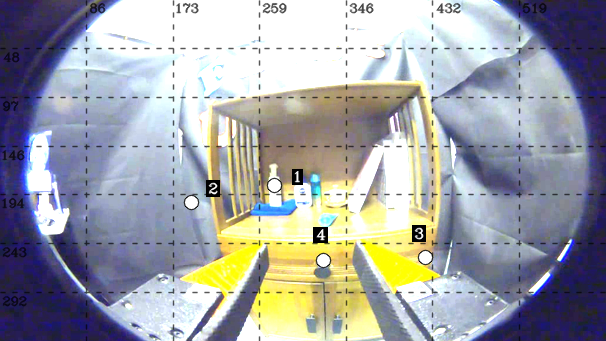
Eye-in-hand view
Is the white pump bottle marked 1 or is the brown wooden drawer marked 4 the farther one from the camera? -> the white pump bottle
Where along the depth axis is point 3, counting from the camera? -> 33.9 centimeters
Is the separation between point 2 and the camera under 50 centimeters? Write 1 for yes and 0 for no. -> 0
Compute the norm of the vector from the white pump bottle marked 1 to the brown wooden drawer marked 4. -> 41.8 centimeters
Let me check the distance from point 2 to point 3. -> 140.4 centimeters
